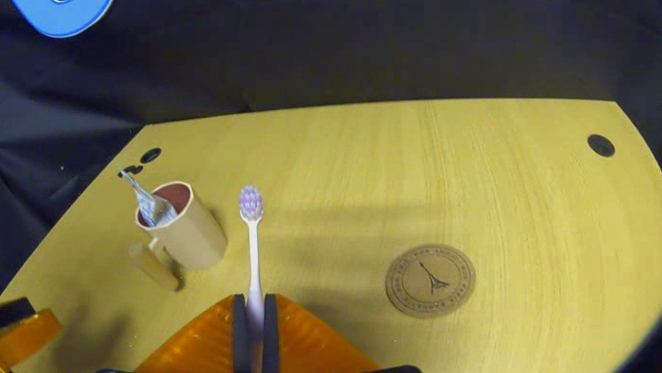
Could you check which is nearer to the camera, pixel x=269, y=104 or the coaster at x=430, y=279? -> coaster at x=430, y=279
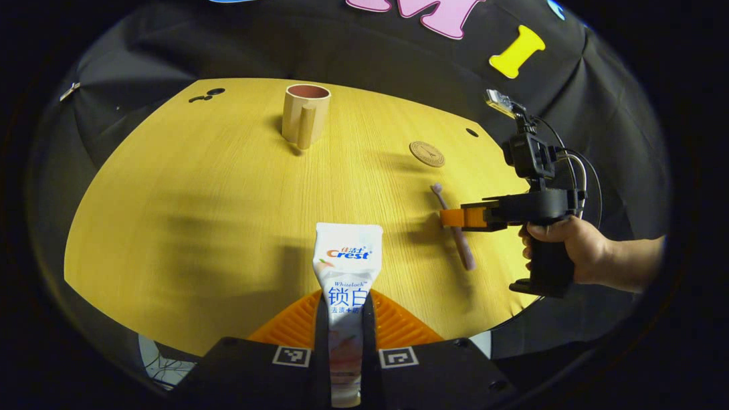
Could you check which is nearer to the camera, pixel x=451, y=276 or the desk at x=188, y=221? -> desk at x=188, y=221
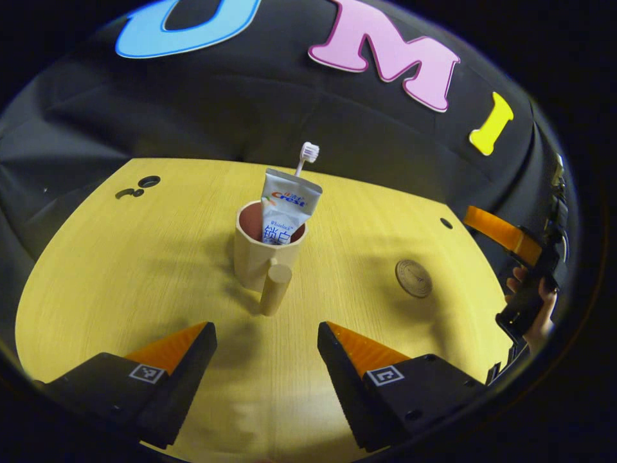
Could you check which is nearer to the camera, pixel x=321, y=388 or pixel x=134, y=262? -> pixel x=321, y=388
